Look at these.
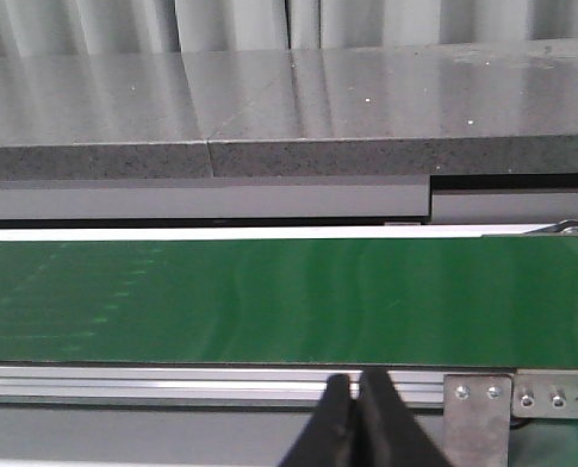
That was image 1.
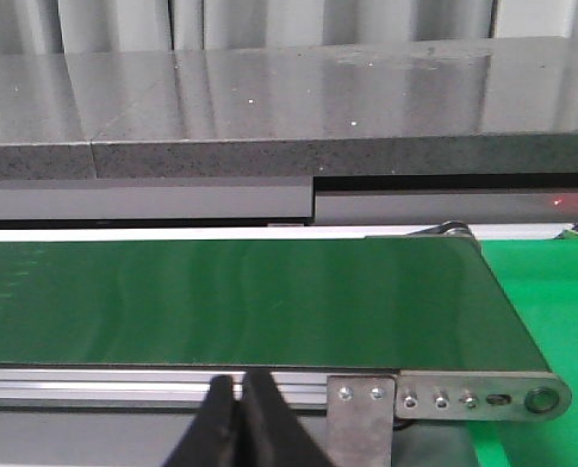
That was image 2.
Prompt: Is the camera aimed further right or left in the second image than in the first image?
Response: Right

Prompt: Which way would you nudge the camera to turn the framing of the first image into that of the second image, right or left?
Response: Right

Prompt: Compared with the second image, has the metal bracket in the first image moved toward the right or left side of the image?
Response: Right

